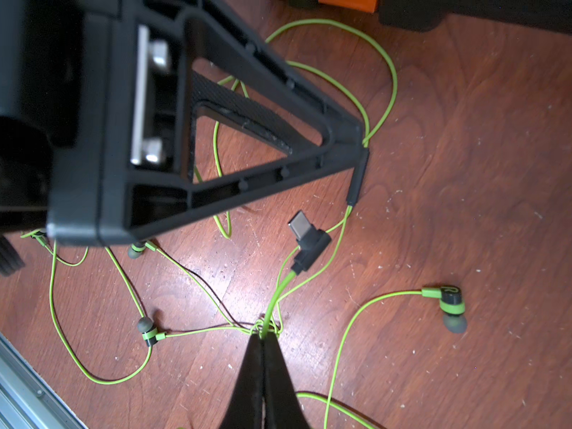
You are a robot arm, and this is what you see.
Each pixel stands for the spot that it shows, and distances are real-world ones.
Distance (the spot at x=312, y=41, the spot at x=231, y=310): 19.7 cm.
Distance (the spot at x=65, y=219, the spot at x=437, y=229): 18.3 cm.
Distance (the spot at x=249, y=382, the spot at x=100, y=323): 23.3 cm.
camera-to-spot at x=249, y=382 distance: 6.9 cm.
